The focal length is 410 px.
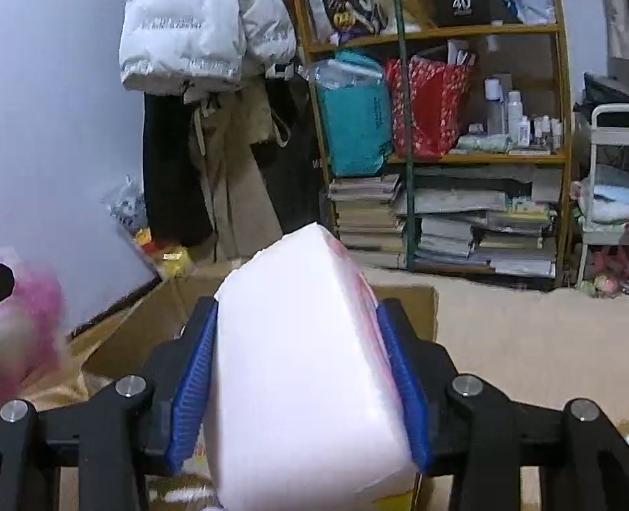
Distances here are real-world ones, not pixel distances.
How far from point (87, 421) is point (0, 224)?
1.191m

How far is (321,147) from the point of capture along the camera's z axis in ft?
3.671

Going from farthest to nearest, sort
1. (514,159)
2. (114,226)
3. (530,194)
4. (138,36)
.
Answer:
(114,226)
(530,194)
(514,159)
(138,36)

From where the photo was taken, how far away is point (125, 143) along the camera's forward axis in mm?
1189

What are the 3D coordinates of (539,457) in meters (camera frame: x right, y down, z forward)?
(0.046, 0.043, 0.068)

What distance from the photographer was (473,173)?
103.8 cm

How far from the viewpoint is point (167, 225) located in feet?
3.700

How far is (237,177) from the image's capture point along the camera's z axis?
1.154 m

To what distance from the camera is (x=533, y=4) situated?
0.725 metres

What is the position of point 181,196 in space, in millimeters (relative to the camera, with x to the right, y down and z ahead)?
(-374, -160, 1101)

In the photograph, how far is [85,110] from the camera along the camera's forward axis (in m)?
1.057

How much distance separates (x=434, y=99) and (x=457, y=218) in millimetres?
335

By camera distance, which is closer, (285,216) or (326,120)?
(326,120)

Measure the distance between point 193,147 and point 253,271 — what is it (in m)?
1.043

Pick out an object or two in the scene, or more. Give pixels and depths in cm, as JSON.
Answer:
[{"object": "white cushion", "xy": [301, 386], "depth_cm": 8.9}]

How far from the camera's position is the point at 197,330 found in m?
0.104

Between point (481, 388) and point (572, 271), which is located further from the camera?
point (572, 271)

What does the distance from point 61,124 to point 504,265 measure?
4.424 feet
